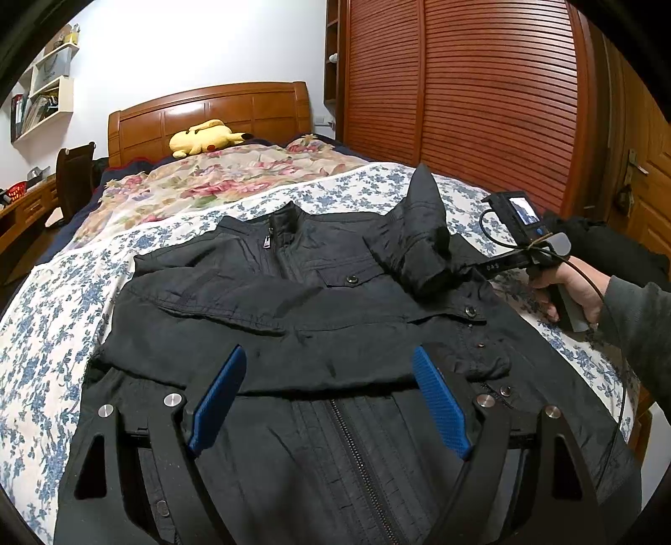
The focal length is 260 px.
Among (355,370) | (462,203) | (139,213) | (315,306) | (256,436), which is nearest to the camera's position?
(256,436)

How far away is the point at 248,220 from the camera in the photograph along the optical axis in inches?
20.06

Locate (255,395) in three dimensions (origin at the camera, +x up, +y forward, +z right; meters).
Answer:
(-0.096, 0.201, -0.063)

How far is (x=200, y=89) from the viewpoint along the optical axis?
117.9 cm

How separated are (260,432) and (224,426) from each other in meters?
0.030

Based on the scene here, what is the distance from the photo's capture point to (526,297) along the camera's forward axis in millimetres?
320

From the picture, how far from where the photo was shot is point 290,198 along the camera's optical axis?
0.604 m

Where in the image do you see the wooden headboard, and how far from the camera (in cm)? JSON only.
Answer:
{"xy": [209, 112], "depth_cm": 127.1}

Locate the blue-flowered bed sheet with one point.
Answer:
[50,293]

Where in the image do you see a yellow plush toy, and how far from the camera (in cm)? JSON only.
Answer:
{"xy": [205, 136], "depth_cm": 120.2}

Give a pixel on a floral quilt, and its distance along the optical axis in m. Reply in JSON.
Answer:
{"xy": [218, 184], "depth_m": 0.822}

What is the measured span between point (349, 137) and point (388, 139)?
37.6cm

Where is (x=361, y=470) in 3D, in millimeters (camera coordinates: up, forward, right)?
(-128, 142, 22)

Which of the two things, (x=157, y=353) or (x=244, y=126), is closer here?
(x=157, y=353)

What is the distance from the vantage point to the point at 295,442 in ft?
0.535

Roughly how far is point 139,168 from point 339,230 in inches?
54.06

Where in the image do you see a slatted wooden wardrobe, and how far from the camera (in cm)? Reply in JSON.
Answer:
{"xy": [482, 105], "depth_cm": 59.3}

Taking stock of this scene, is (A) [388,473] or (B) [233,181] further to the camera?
(B) [233,181]

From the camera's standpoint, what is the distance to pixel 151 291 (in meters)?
0.288

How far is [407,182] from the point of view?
0.646m

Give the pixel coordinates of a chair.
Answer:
(73, 176)

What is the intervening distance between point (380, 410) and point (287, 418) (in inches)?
2.89

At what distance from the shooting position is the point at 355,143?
53.59 inches
